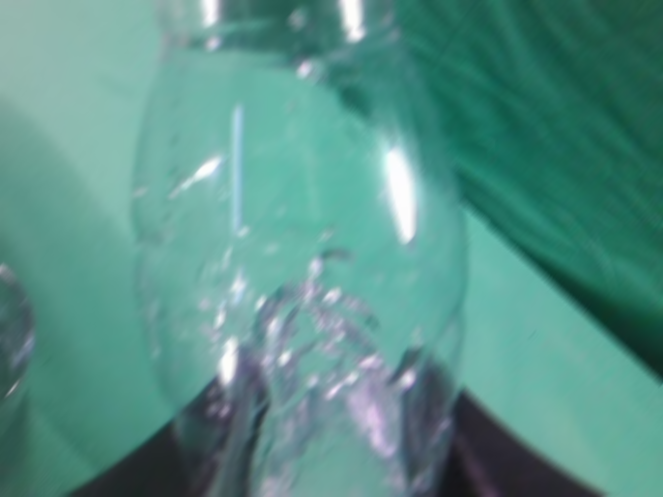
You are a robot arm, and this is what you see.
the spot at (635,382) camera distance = 16.7 inches
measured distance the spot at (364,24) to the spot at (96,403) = 14.5 inches
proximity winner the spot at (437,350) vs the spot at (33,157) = the spot at (33,157)
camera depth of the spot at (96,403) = 10.2 inches
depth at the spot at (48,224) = 11.5 inches
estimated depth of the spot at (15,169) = 11.9 inches
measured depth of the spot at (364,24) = 18.0 inches
